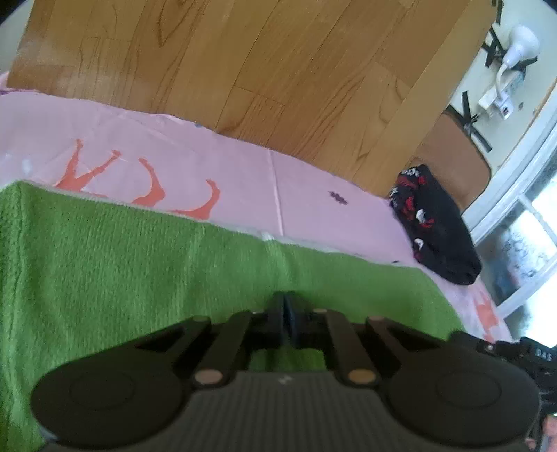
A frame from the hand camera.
In this image, the depth of point (237, 146) is roughly 33.9 cm.
In this image, the depth of point (180, 143) is roughly 27.1 cm.
In this image, the depth of point (122, 99) is roughly 27.6 cm.
In this image, the depth of point (330, 34) is roughly 27.3 cm.
In this image, the depth of point (440, 134) is roughly 41.3 cm.
In this image, the depth of point (165, 414) is roughly 4.3 cm.
Between point (330, 34) and point (180, 143), the distance is 25.5 cm.
